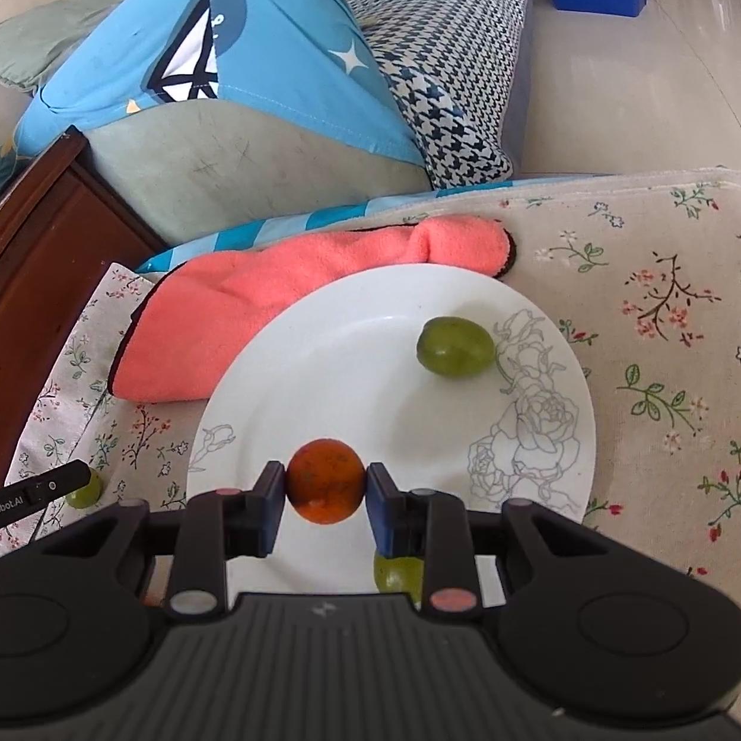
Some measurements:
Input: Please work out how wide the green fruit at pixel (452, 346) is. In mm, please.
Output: 35 millimeters
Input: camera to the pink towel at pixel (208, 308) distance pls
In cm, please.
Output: 29.4 centimeters
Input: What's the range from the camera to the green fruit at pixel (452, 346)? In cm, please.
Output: 18.3 centimeters
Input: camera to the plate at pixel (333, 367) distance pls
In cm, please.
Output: 23.9 centimeters
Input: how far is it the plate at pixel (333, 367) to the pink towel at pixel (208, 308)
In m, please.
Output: 0.108 meters
